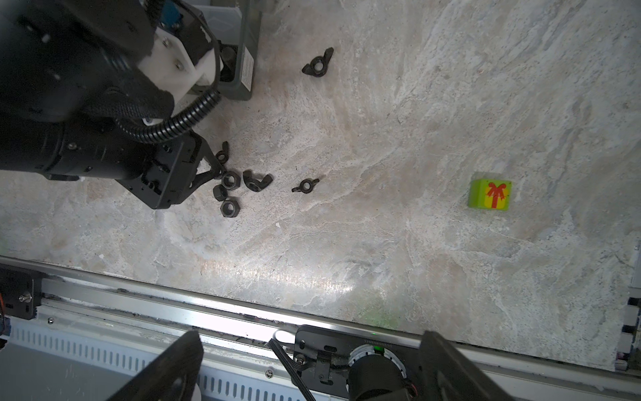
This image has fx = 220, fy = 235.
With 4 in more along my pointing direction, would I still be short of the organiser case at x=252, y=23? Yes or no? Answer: Yes.
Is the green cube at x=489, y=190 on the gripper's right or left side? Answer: Easy: right.
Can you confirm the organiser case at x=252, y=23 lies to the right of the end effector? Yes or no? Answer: No.
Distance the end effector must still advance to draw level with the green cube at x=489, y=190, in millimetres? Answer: About 157 mm along the axis.
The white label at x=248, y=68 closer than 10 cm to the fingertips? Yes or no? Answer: No.
